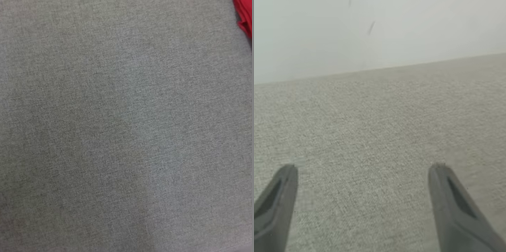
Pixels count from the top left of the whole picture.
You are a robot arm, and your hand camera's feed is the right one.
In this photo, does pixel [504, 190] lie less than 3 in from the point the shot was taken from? No
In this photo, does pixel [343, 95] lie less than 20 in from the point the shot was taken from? Yes
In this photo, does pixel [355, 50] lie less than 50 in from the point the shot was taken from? Yes
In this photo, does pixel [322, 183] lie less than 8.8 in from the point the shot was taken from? Yes
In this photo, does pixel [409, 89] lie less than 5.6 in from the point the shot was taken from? No
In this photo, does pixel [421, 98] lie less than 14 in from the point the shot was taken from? Yes
